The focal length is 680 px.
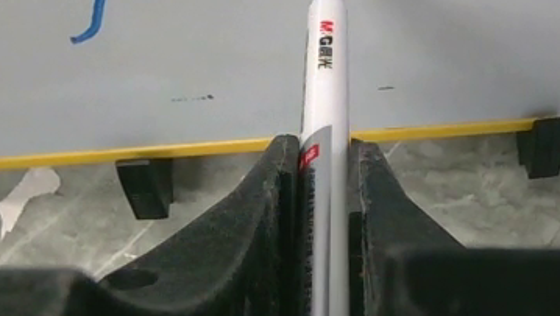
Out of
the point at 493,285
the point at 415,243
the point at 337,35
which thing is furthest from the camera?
the point at 337,35

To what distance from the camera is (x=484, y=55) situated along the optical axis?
229 mm

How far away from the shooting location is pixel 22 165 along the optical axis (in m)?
0.275

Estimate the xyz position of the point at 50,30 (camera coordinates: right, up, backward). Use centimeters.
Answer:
(-7.3, 4.2, -22.4)

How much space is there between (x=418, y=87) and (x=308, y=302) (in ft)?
0.484

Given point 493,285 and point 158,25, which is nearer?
point 493,285

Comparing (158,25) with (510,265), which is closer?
(510,265)

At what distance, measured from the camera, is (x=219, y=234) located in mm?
99

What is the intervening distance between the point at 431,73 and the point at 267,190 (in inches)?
5.39

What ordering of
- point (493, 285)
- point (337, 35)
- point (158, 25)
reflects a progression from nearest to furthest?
point (493, 285) < point (337, 35) < point (158, 25)

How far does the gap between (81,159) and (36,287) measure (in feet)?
0.792

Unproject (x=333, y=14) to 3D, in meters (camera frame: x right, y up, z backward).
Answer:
(0.012, 0.034, -0.156)

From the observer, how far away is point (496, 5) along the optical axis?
21.3cm

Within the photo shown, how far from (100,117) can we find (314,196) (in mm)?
150

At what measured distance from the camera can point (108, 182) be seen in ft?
0.981

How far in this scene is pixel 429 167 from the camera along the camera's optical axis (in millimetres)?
286

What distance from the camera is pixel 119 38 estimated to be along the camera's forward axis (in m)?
0.226

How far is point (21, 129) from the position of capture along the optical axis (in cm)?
25.9

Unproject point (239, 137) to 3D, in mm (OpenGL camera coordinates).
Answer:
(-15, 8, -262)

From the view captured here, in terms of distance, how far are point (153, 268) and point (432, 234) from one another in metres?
0.037

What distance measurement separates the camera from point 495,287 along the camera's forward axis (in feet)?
0.114
